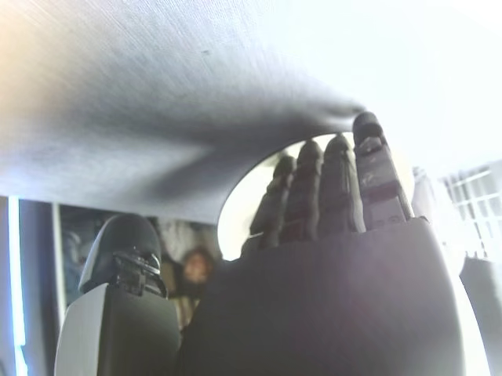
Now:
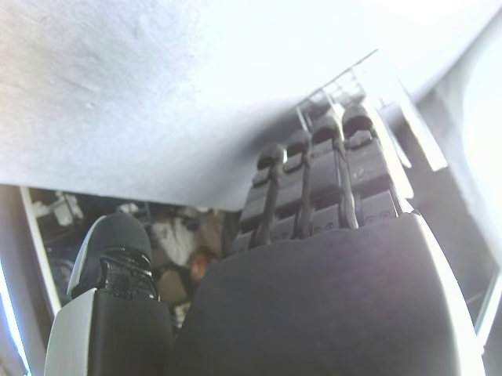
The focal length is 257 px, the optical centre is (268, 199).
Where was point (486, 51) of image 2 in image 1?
out of view
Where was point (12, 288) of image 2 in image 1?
[25, 280]
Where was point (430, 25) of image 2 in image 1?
out of view
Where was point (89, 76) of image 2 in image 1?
[195, 140]
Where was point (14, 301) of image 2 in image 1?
[23, 294]
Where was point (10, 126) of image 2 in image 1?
[90, 166]
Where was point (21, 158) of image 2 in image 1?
[85, 187]
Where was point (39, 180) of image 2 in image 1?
[92, 202]
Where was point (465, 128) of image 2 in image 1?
out of view
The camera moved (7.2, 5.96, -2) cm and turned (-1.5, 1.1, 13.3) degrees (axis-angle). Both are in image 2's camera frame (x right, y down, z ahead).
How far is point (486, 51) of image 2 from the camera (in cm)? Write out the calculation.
Same point in image 1: out of view, so can't triangulate
Estimated depth ≈ 42.5 cm
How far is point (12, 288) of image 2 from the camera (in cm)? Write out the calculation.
Same point in image 1: (25, 280)
Lens distortion: too large to triangulate
Estimated depth ≈ 43.9 cm
